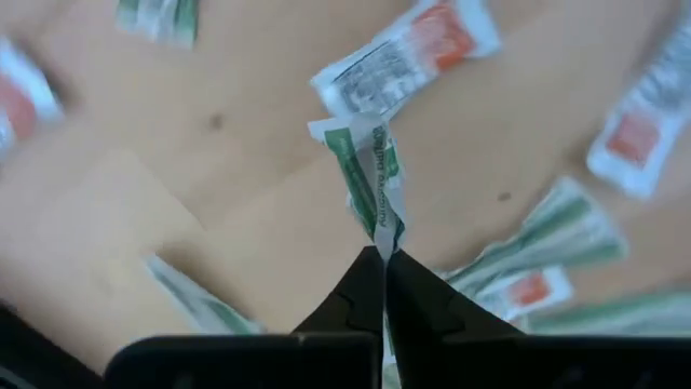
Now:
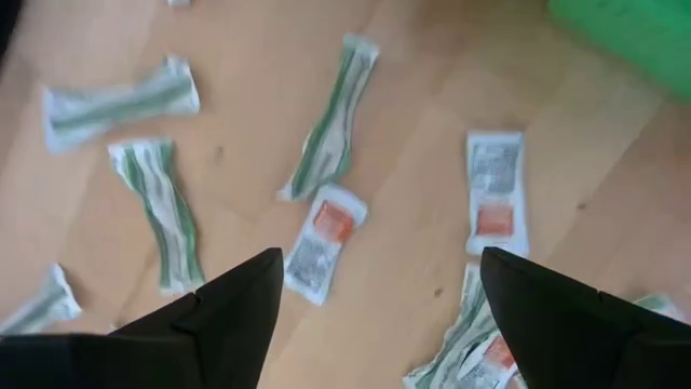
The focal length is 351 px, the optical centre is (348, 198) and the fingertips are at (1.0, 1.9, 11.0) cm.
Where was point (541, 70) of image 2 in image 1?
out of view
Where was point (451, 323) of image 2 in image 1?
[501, 238]
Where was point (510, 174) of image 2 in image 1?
[687, 84]
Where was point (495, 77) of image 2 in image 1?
out of view
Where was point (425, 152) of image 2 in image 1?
out of view
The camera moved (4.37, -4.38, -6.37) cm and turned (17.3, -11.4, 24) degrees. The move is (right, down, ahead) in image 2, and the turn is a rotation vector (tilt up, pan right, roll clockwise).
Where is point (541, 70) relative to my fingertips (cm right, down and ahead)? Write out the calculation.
Match in image 1: out of view, so can't triangulate
Depth ≈ 16.4 cm
Right of the camera = (x - centre x) · depth / focal length = (541 - 348) · 16.4 / 351 = 9.0 cm
Down from the camera = (y - centre y) · depth / focal length = (70 - 198) · 16.4 / 351 = -6.0 cm
From the fingertips = (right, down, depth) - fingertips = (9.0, -6.0, 16.4) - (1.0, 1.9, 11.0) = (8.0, -7.9, 5.4) cm
If I closed now, would that point be between the fingertips? no
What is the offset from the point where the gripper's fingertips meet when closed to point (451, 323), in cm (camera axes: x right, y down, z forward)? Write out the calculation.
Match in image 1: (501, 238)
Lens distortion: small
Corrected for the turn = (501, 238) rotated by (-17.3, 11.4, -24) degrees = (632, 264)
Parallax in x = 632 - 451 = 181 px
Pixels from centre = 632 - 348 = 284 px
Depth = (focal length · move right - pixels from centre · move ahead) / parallax = (351 · 4.37 - 284 · (-6.37)) / 181 = (1533.87 - (-1809.08)) / 181 = 3342.95 / 181 = 18.5 cm
Right of the camera = (x - centre x) · depth / focal length = (451 - 348) · 18.5 / 351 = 5.4 cm
Down from the camera = (y - centre y) · depth / focal length = (323 - 198) · 18.5 / 351 = 6.6 cm
From the fingertips = (right, down, depth) - fingertips = (5.4, 6.6, 18.5) - (1.0, 1.9, 11.0) = (4.4, 4.7, 7.5) cm
If I closed now, would that point be between the fingertips? no
